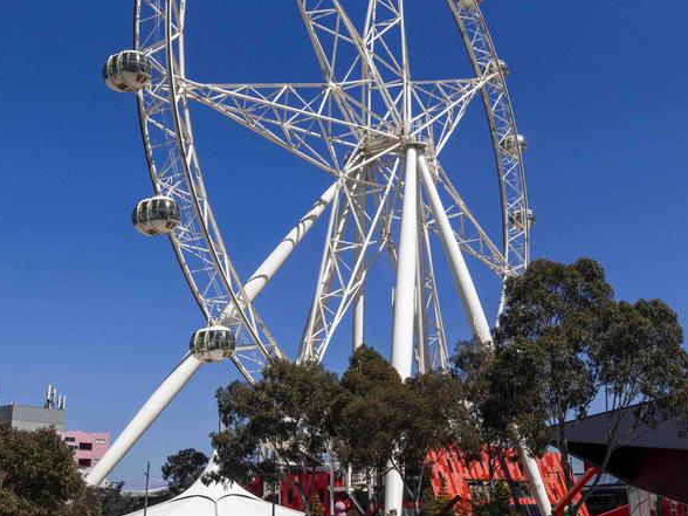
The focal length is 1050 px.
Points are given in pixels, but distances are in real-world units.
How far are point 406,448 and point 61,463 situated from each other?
11628mm

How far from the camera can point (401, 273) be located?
42.4 m

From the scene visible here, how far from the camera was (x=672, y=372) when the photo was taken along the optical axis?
28.2 meters

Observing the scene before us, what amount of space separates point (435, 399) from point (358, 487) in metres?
7.76

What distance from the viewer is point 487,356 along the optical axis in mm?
33962

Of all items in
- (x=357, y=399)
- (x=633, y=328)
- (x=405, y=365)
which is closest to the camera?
(x=633, y=328)

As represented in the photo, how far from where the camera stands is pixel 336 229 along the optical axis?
45549 mm

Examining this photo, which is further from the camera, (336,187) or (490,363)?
(336,187)

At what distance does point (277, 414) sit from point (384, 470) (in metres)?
4.74

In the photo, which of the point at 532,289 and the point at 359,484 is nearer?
the point at 532,289

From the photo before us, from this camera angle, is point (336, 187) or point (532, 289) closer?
point (532, 289)

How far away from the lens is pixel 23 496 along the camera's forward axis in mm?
24435

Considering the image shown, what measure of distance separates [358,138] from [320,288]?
6.63 metres

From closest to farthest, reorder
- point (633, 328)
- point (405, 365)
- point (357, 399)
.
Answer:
1. point (633, 328)
2. point (357, 399)
3. point (405, 365)

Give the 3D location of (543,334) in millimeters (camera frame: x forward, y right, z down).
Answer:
(28616, 5478, 2091)

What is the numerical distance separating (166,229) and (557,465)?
37.3 m

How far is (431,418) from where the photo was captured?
3246cm

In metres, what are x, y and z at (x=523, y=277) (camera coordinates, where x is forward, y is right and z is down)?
(29.98, 5.17, 0.58)

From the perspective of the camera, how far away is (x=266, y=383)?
3695 centimetres

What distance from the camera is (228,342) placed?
3778cm

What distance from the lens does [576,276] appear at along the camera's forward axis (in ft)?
96.1

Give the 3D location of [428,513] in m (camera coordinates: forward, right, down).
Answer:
(37.26, 3.01, 8.91)

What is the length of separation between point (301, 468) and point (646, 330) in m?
15.0
